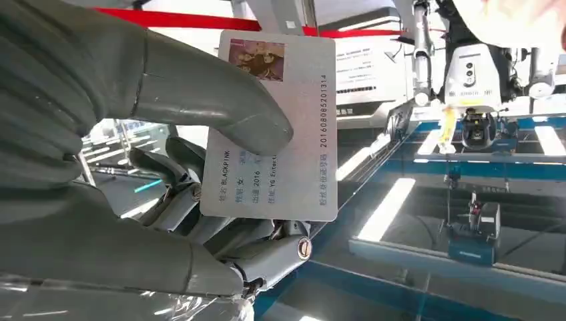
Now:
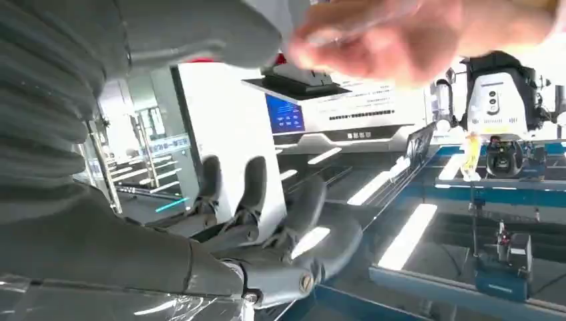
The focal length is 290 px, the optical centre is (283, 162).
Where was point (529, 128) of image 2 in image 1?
[503, 100]
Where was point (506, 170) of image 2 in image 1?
[480, 142]
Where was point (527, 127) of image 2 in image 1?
[501, 99]
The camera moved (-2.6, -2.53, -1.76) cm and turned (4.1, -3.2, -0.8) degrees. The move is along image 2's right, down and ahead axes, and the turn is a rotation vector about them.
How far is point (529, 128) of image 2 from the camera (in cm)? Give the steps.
Match in image 1: (503, 100)
Lens distortion: small
Corrected for the turn = (503, 100) rotated by (-4.1, 3.2, 0.8) degrees = (527, 122)
Parallax in y = 122 - 128 = -6 px, too small to triangulate
Depth ≈ 130.9 cm
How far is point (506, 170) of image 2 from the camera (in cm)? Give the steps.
Match in image 1: (480, 142)
Lens distortion: small
Corrected for the turn = (480, 142) rotated by (-4.1, 3.2, 0.8) degrees = (504, 165)
Parallax in y = 165 - 170 = -5 px, too small to triangulate
Depth ≈ 151.8 cm
